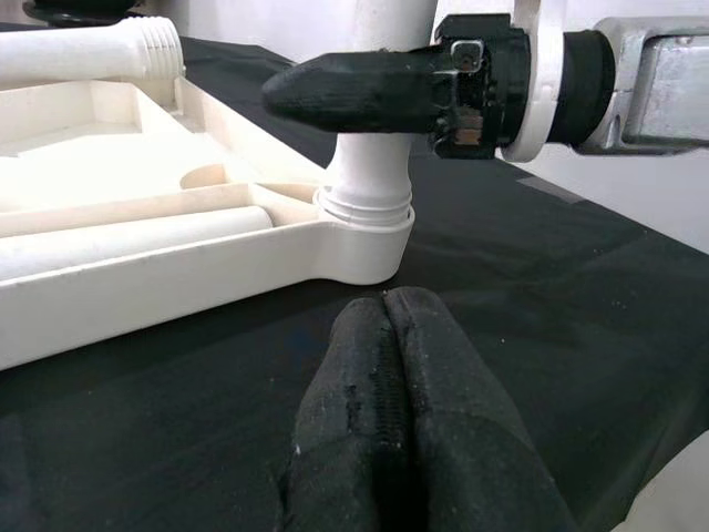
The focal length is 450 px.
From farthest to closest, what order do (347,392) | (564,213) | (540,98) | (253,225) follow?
(564,213) > (253,225) > (540,98) > (347,392)

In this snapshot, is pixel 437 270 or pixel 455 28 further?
pixel 437 270

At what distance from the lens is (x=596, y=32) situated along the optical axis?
16.7 cm

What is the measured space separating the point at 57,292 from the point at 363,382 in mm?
163

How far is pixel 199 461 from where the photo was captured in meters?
0.171

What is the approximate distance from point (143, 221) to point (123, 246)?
0.92 inches

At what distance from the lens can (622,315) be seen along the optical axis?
0.290 m

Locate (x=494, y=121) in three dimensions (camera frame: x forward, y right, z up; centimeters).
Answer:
(17.0, 5.2, 5.4)

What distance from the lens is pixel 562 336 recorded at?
26.1 cm

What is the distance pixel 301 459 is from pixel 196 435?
0.137 meters

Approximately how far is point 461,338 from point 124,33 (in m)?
0.408

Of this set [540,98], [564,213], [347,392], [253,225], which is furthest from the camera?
[564,213]

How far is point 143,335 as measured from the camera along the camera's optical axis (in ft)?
0.707

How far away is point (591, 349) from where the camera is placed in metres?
0.255

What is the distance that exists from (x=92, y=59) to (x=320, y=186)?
0.246m

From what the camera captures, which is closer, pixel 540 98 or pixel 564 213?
pixel 540 98

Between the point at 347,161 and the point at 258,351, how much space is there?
0.104 metres

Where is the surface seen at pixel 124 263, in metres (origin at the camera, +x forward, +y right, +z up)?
(0.186, -0.095, 0.001)

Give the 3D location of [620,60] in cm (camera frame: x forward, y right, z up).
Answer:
(16.1, 9.4, 7.3)

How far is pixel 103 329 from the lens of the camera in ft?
0.658

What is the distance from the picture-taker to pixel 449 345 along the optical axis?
7.2 cm

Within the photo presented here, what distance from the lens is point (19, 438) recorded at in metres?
0.169

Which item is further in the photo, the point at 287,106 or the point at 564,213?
the point at 564,213
